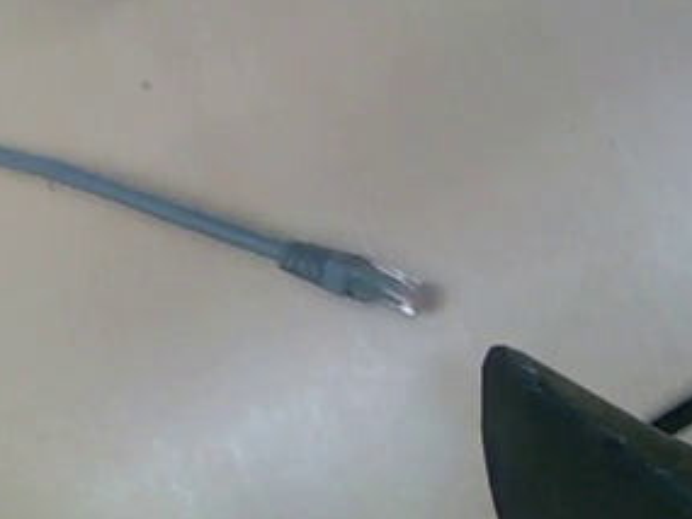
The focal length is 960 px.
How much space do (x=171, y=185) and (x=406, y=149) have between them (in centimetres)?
7.9

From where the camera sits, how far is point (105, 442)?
0.308 meters

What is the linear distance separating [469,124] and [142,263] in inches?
4.48

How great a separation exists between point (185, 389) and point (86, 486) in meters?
0.049

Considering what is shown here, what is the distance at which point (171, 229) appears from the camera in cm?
30.8

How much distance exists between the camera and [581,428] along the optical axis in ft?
0.371

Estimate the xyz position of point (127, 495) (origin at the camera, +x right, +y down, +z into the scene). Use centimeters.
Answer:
(-7.0, 7.6, 30.3)

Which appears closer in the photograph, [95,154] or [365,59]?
[365,59]

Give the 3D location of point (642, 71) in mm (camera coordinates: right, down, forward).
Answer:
(78, -50, 263)

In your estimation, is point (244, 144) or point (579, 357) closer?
point (579, 357)

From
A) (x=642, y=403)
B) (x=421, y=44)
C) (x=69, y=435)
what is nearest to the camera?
(x=642, y=403)

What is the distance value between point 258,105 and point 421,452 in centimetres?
11.7

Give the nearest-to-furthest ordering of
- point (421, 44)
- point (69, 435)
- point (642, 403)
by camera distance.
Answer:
point (642, 403), point (421, 44), point (69, 435)

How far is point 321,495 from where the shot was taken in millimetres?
281

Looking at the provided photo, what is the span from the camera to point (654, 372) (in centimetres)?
25.4

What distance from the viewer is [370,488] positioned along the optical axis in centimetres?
27.6

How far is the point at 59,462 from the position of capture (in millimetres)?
314

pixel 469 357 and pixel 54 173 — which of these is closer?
pixel 469 357

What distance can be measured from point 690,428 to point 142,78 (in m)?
0.198

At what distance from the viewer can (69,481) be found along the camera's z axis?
0.311 m

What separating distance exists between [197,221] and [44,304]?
67 mm

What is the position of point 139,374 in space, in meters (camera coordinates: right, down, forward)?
(-0.067, 0.037, 0.306)

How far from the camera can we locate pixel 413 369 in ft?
0.903
